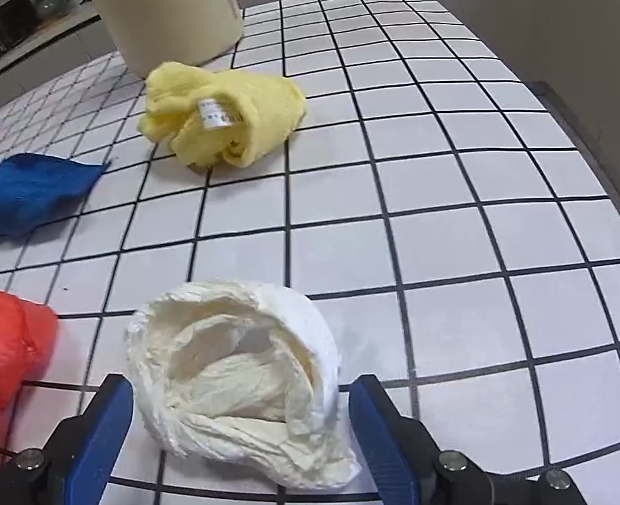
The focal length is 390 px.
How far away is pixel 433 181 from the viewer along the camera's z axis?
18.3cm

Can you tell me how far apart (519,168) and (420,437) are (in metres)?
0.154

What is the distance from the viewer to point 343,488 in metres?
0.109

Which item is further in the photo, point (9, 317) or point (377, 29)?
point (377, 29)

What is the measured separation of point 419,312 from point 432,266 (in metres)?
0.022

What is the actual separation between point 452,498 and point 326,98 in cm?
23.4

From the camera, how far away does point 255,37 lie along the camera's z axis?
13.49 inches

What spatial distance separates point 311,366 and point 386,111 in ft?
0.562

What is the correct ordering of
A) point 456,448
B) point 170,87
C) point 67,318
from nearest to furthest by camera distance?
1. point 456,448
2. point 67,318
3. point 170,87

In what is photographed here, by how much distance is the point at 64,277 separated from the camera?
0.187 metres

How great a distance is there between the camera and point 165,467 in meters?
0.119

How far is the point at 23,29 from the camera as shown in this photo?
1.374 m

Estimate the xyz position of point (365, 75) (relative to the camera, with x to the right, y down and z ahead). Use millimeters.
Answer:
(43, -125, 257)

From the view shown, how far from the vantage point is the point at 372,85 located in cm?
24.7

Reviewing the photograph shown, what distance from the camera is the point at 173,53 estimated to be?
0.304m

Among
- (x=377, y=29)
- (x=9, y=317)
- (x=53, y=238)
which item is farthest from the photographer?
(x=377, y=29)

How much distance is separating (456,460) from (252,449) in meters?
0.060

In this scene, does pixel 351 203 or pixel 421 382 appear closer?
pixel 421 382

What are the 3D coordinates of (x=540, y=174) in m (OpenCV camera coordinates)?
(0.123, -0.042, 0.177)

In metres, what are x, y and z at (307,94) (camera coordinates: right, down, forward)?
(0.002, -0.107, 0.251)

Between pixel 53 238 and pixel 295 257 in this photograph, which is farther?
pixel 53 238

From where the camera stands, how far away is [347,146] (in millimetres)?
210

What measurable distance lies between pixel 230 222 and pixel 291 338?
3.65 inches
